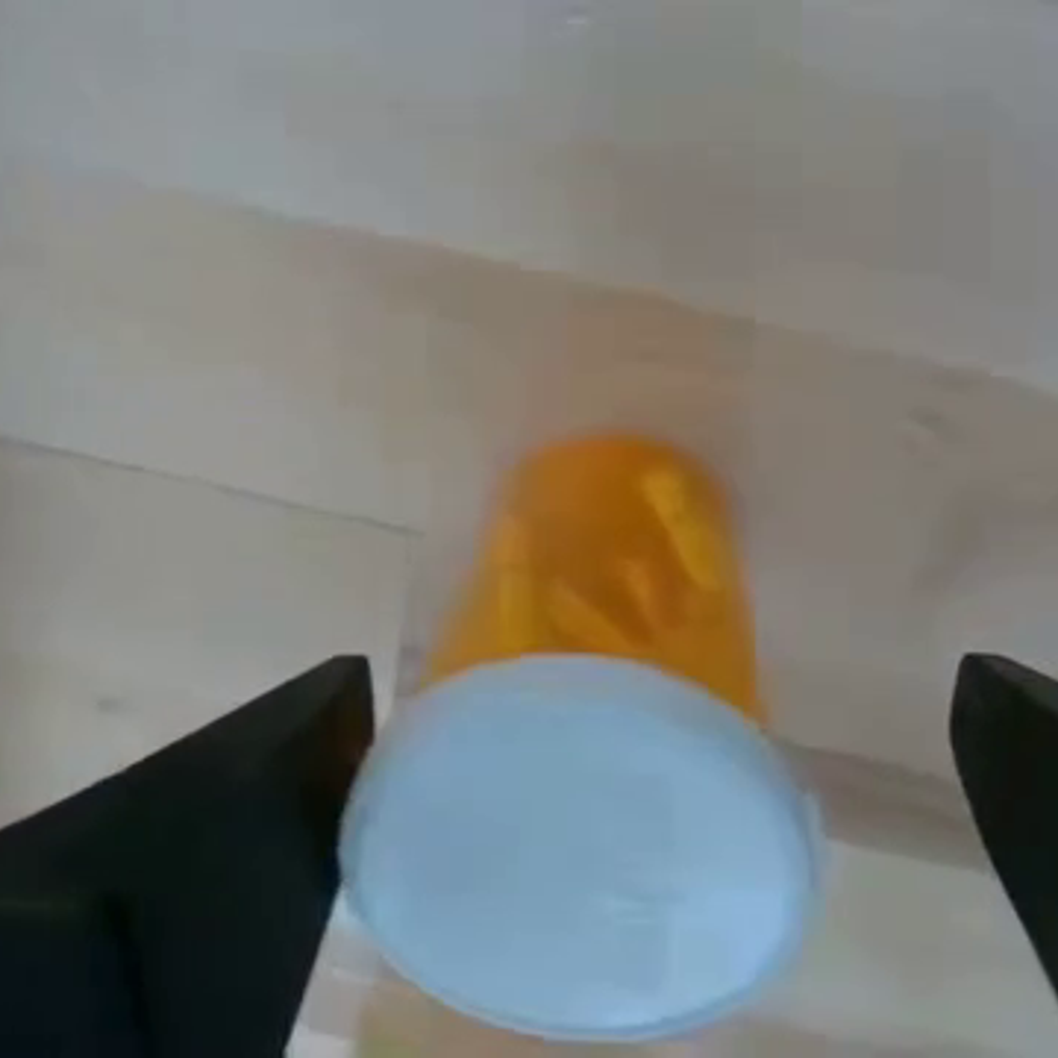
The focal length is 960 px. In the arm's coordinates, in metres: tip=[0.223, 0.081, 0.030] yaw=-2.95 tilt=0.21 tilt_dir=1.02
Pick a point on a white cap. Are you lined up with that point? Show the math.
White cap: at (583, 847)
Spot straight below the gripper: (666, 694)
Offset right in the picture ≈ -0.006 m
Offset up in the picture ≈ 0.005 m, after correcting for the viewing angle (in raw pixels, the point is below the landing spot)
Picture right, in the arm's axes = (cos(yaw), sin(yaw)) = (cos(-2.95), sin(-2.95)) = (-0.982, -0.190)
Picture up, in the arm's axes = (-sin(yaw), cos(yaw)) = (0.190, -0.982)
Move = offset right * picture right + offset up * picture up = -0.006 * (-0.982, -0.190) + 0.005 * (0.190, -0.982) = (0.007, -0.004) m
New position = tip + move = (0.223, 0.081) + (0.007, -0.004) = (0.230, 0.077) m
Length of the move = sqrt(0.007^2 + (-0.004)^2) = 0.008 m
Lined up (within 0.02 m)? 0.008 < 0.02, so yes
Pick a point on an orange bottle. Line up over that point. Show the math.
Orange bottle: at (598, 592)
Spot straight below the gripper: (666, 694)
Offset right in the picture ≈ -0.009 m
Offset up in the picture ≈ 0.014 m
Picture right, in the arm's axes = (cos(yaw), sin(yaw)) = (cos(-2.95), sin(-2.95)) = (-0.982, -0.190)
Picture up, in the arm's axes = (-sin(yaw), cos(yaw)) = (0.190, -0.982)
Move = offset right * picture right + offset up * picture up = -0.009 * (-0.982, -0.190) + 0.014 * (0.190, -0.982) = (0.011, -0.012) m
New position = tip + move = (0.223, 0.081) + (0.011, -0.012) = (0.234, 0.069) m
Length of the move = sqrt(0.011^2 + (-0.012)^2) = 0.016 m
Already lined up (within 0.02 m)? 0.016 < 0.02, so yes
